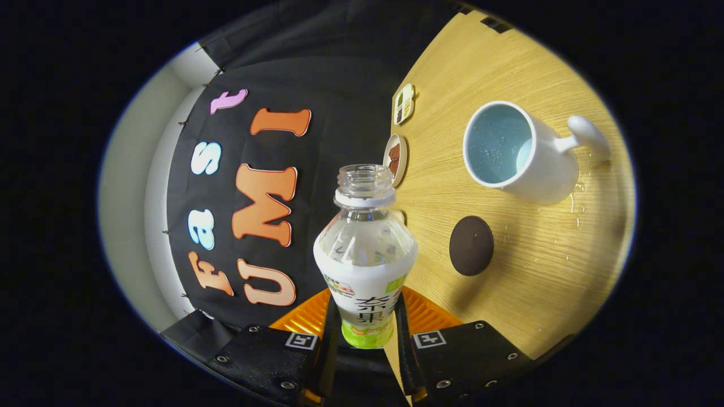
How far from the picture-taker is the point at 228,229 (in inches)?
27.04

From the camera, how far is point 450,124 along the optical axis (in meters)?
0.314

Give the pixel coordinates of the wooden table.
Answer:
(543, 265)

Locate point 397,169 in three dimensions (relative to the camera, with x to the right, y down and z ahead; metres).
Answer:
(0.088, -0.136, 0.513)

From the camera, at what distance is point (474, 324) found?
2.62 inches

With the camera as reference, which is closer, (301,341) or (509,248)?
(301,341)

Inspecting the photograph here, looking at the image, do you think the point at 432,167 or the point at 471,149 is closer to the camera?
the point at 471,149

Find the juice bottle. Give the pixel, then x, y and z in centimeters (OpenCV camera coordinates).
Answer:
(365,254), at (-0.1, 2.3, 8.2)

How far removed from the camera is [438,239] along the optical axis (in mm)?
343

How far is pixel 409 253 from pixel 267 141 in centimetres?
85.5

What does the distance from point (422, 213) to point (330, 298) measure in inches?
13.22

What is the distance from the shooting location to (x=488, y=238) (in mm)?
217

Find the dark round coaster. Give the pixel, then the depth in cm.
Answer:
(471,245), 24.9 cm

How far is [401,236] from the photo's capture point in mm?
91

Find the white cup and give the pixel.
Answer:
(523, 150)

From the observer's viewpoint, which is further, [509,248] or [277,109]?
[277,109]

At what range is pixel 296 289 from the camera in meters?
0.736

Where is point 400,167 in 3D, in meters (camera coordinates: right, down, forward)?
(0.097, -0.140, 0.506)

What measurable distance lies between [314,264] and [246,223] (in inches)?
14.35

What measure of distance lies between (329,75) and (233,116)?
56.5cm

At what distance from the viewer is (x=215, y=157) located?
0.663m
